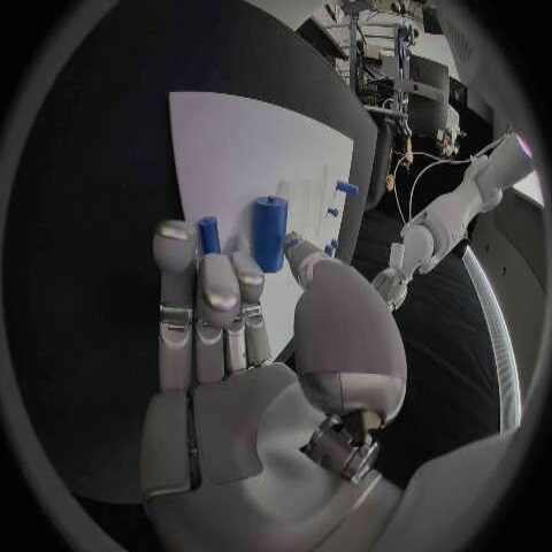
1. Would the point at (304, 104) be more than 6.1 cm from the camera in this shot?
yes
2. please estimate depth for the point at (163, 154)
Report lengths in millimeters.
It's 76 mm away.
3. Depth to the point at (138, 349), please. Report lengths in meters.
Looks like 0.11 m.
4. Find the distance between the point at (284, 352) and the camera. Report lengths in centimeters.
40 cm.
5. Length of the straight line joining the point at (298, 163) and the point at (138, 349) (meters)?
Roughly 0.23 m in a straight line.
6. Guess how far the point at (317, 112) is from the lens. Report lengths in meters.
I'd say 0.17 m.
